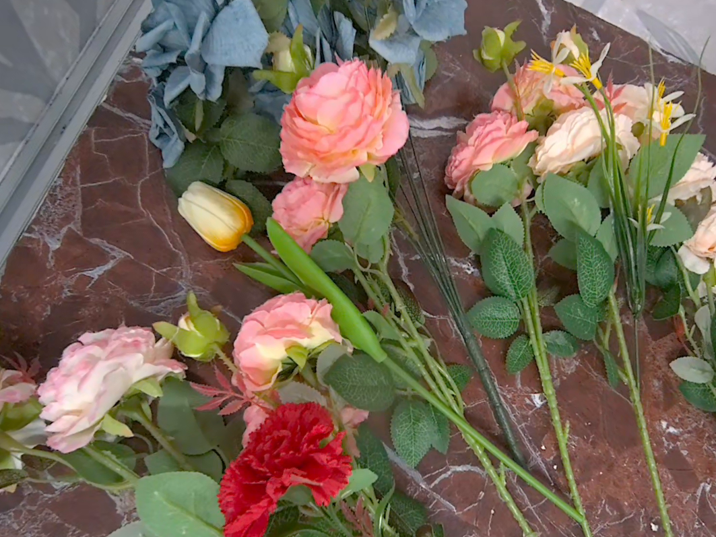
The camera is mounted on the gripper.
d(the red flower at x=292, y=453, the yellow tulip at x=215, y=214) = 15.3 centimeters
camera-nearest of the yellow tulip at x=215, y=214 and the red flower = The red flower
the yellow tulip at x=215, y=214_width = 3.0 centimeters
